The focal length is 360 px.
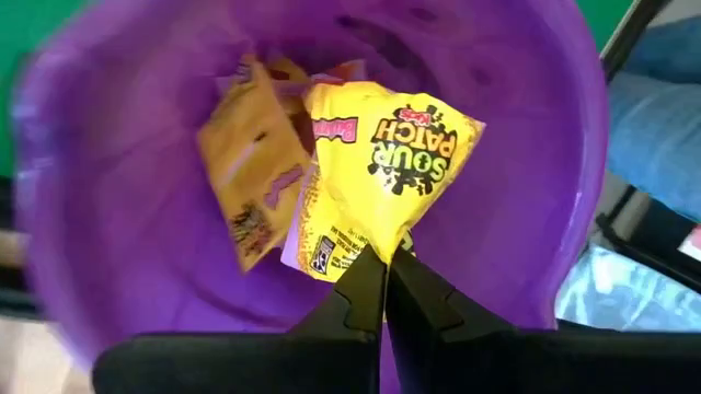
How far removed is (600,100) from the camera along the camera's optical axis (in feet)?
0.361

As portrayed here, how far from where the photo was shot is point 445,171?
9.2cm

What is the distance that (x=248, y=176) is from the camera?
0.148 metres

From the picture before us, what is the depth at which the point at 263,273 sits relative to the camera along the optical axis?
0.169 metres

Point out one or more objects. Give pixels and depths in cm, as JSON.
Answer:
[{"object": "yellow candy packet", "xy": [386, 164], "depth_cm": 9.2}]

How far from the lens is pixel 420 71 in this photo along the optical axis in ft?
0.530

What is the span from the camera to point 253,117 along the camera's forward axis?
14.5 centimetres

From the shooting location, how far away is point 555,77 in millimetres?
109

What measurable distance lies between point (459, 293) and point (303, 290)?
0.116 m

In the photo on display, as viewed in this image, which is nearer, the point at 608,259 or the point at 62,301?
the point at 62,301

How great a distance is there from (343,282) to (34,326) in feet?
0.829

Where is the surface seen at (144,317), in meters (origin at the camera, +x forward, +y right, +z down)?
(0.112, -0.066, 0.038)

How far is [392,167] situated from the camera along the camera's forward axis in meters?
0.092

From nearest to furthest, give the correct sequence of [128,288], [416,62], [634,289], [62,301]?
[62,301] < [128,288] < [416,62] < [634,289]

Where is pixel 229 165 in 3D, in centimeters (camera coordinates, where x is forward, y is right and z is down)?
(14.9, -5.2, -1.4)

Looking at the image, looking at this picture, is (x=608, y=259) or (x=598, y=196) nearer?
(x=598, y=196)

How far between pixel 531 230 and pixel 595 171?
32 mm

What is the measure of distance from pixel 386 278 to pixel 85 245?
0.079 meters
